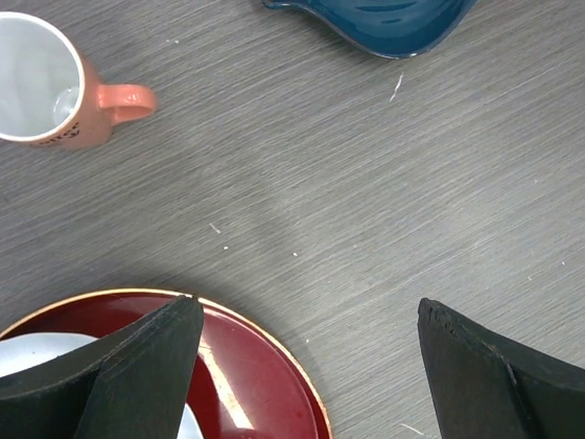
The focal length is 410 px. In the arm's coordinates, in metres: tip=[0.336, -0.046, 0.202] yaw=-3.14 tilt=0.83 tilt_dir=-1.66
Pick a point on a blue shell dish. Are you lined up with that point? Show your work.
Blue shell dish: at (390, 28)
Going straight down, the gripper lands at: (287, 263)
Error right in the image ≈ 0.077 m
Error up in the image ≈ 0.181 m
Image right, in the arm's axes = (cos(yaw), sin(yaw)) = (cos(-3.14), sin(-3.14)) = (-1.000, -0.002)
Image up, in the arm's axes = (-sin(yaw), cos(yaw)) = (0.002, -1.000)
Move = error right × image right + error up × image up = 0.077 × (-1.000, -0.002) + 0.181 × (0.002, -1.000) = (-0.077, -0.181) m
Goal = tip + move = (0.336, -0.046) + (-0.077, -0.181) = (0.259, -0.227) m
Distance to move = √((-0.077)² + (-0.181)²) = 0.197 m
Lined up (within 0.02 m)? 0.197 ≥ 0.02, so no
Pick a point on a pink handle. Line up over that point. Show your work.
Pink handle: at (130, 101)
Going straight down, the gripper lands at: (287, 263)
Error right in the image ≈ -0.098 m
Error up in the image ≈ 0.103 m
Image right, in the arm's axes = (cos(yaw), sin(yaw)) = (cos(-3.14), sin(-3.14)) = (-1.000, -0.002)
Image up, in the arm's axes = (-sin(yaw), cos(yaw)) = (0.002, -1.000)
Move = error right × image right + error up × image up = -0.098 × (-1.000, -0.002) + 0.103 × (0.002, -1.000) = (0.098, -0.103) m
Goal = tip + move = (0.336, -0.046) + (0.098, -0.103) = (0.434, -0.149) m
Distance to move = √(0.098² + (-0.103)²) = 0.142 m
Lined up already (within 0.02 m)? 0.142 ≥ 0.02, so no
